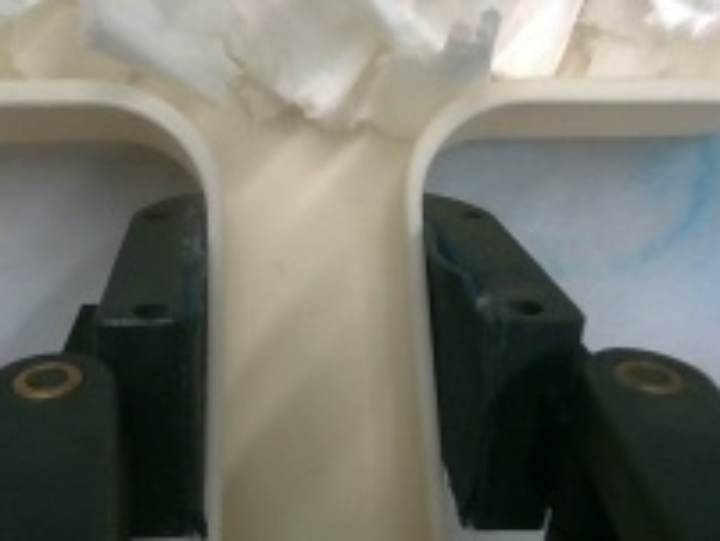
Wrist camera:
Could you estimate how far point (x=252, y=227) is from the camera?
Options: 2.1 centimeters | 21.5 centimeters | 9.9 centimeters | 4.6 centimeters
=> 9.9 centimeters
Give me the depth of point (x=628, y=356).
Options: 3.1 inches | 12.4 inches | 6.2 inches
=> 3.1 inches
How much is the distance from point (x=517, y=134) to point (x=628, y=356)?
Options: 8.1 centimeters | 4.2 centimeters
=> 4.2 centimeters
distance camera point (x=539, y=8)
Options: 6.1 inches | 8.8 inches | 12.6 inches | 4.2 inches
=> 4.2 inches
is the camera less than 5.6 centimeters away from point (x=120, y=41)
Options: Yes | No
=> No
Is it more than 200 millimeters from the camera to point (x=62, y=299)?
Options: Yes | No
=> No
